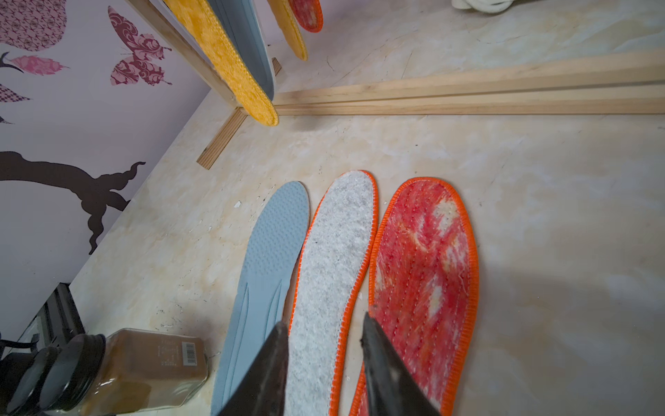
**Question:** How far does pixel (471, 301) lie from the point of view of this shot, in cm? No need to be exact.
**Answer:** 15 centimeters

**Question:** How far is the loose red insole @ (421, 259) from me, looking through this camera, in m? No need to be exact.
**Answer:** 0.18 meters

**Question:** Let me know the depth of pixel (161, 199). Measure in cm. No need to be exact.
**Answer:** 50 centimeters

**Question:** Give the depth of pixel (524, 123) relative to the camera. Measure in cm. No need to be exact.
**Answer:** 19 centimeters

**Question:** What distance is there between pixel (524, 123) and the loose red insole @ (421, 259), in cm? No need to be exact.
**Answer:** 14 centimeters

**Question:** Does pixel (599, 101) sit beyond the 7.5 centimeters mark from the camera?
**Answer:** yep

